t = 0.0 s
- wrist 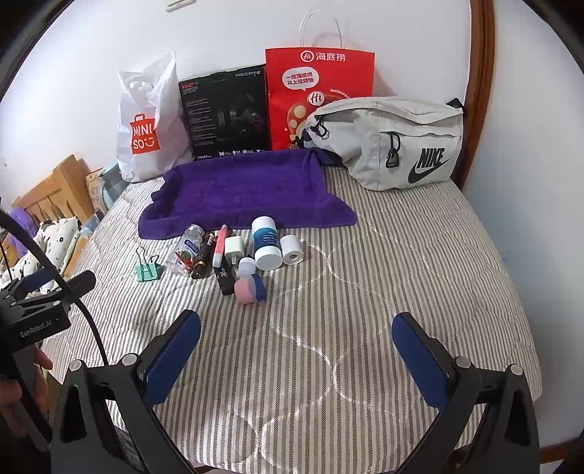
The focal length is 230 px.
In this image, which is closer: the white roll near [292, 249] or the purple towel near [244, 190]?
The white roll

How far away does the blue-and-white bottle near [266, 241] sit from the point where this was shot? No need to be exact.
292mm

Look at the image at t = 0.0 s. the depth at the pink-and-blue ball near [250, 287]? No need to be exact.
265mm

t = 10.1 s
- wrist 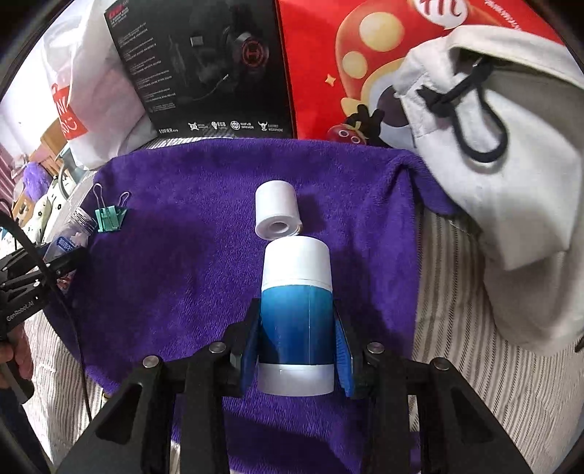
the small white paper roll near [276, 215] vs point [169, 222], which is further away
Point [169, 222]

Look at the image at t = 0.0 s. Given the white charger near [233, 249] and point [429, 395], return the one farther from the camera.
The white charger near [233, 249]

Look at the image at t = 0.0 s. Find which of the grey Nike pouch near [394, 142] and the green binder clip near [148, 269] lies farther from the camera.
The grey Nike pouch

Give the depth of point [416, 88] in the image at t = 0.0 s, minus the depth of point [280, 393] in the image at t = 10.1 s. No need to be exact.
357mm

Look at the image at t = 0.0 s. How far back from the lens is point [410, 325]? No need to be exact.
91mm

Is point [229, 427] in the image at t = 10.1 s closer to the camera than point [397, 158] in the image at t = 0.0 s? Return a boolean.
True

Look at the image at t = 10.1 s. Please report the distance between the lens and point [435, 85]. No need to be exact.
65mm

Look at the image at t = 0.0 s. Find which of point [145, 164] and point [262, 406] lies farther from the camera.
Point [145, 164]

